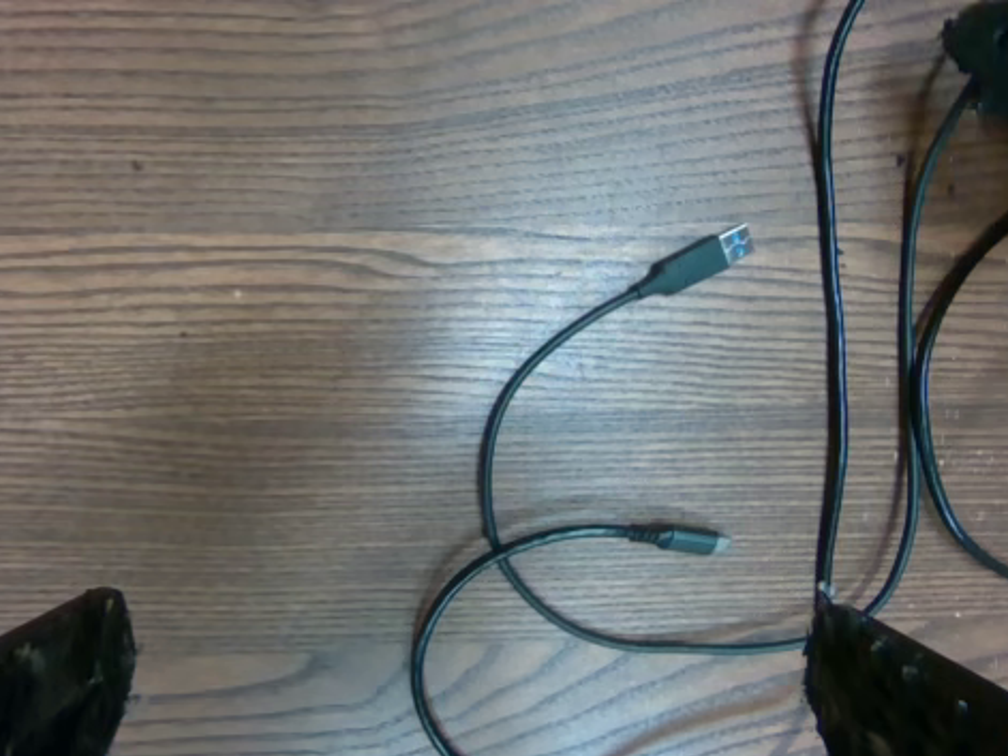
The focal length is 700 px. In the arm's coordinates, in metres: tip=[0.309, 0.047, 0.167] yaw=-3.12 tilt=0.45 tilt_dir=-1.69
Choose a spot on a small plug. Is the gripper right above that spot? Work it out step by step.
Small plug: pixel (709, 255)
Going straight down, the gripper lands at: (448, 468)
Offset right in the image ≈ 0.101 m
Offset up in the image ≈ 0.084 m
Image right, in the arm's axes = (cos(yaw), sin(yaw)) = (cos(-3.12), sin(-3.12)) = (-1.000, -0.022)
Image up, in the arm's axes = (-sin(yaw), cos(yaw)) = (0.022, -1.000)
Move = offset right × image right + offset up × image up = 0.101 × (-1.000, -0.022) + 0.084 × (0.022, -1.000) = (-0.099, -0.086) m
Target = tip + move = (0.309, 0.047) + (-0.099, -0.086) = (0.210, -0.039) m
Length of the move = √((-0.099)² + (-0.086)²) = 0.131 m
Lined up (within 0.02 m)? 0.131 ≥ 0.02, so no
